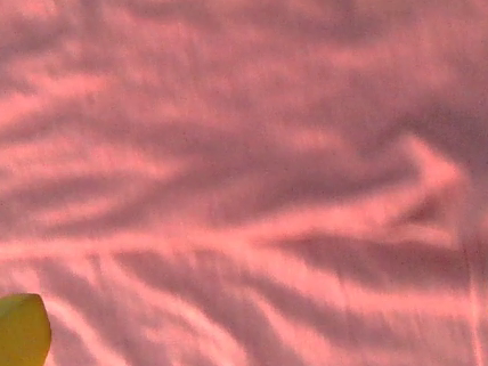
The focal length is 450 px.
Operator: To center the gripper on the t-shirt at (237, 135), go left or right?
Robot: Looks like left.
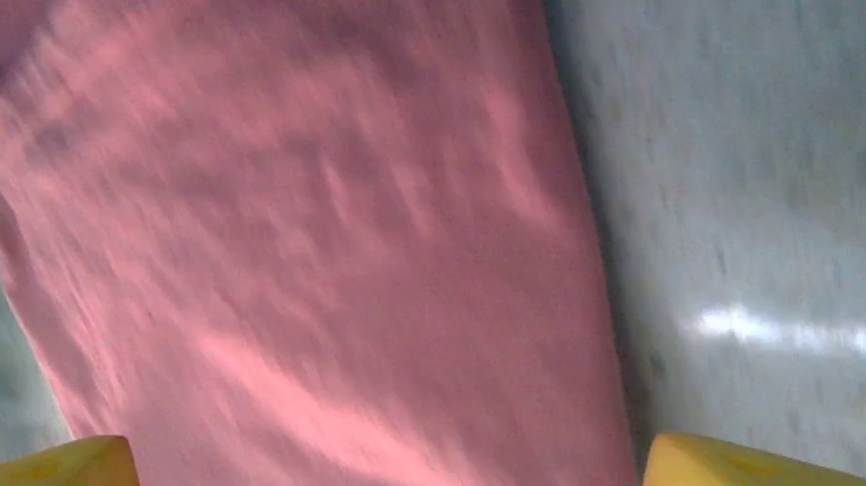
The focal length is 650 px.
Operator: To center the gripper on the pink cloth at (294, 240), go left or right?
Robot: Looks like left.
